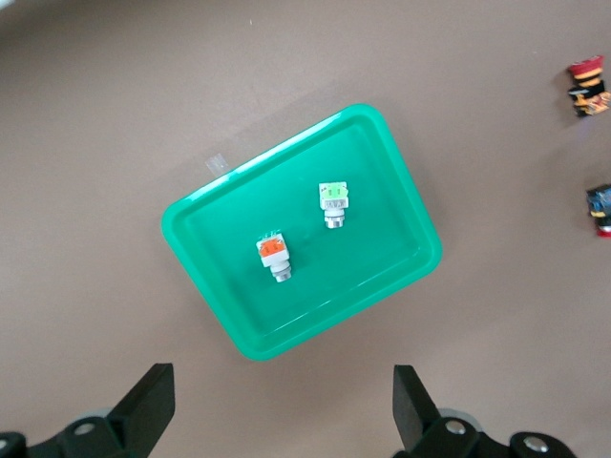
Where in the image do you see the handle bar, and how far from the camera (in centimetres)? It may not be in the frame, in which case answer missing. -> missing
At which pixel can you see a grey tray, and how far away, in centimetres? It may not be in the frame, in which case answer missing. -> missing
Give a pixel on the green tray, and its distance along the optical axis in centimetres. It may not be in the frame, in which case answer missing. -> 383,286, 54 cm
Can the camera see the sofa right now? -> No
